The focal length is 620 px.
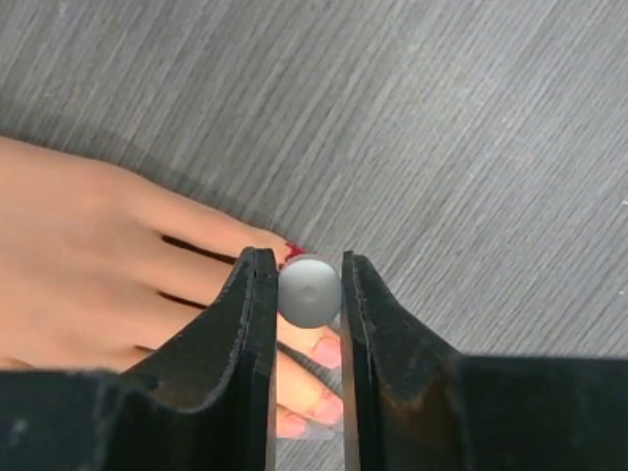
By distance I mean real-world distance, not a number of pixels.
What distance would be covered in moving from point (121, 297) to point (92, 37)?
0.274ft

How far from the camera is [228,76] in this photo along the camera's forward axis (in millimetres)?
199

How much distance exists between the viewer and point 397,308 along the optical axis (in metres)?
0.104

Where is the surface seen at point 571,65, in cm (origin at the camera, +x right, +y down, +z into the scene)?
(8.3, -5.5, 19.5)

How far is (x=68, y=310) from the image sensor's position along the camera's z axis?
18.7 cm

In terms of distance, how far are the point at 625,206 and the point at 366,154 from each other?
0.091 metres

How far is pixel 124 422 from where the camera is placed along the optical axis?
36 mm

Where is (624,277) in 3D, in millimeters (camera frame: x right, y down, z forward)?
(109, 15, 216)

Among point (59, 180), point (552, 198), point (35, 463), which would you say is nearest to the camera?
point (35, 463)

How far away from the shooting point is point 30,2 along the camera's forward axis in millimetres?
193

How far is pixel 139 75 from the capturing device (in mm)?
199

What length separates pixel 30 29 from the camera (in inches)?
7.69

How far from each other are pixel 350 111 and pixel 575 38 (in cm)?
7.6

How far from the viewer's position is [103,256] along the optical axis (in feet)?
0.616

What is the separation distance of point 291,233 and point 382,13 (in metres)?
0.078

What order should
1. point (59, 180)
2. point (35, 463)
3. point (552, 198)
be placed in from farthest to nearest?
point (552, 198), point (59, 180), point (35, 463)

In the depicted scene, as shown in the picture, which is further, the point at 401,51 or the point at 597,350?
the point at 597,350

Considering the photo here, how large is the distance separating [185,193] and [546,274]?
128 mm

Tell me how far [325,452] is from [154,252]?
0.104m

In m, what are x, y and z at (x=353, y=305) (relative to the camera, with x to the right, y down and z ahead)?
(0.007, 0.012, 0.105)

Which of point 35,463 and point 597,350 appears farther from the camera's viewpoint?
point 597,350

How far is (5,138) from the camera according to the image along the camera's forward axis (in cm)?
19.2

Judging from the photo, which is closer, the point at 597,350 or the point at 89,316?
the point at 89,316
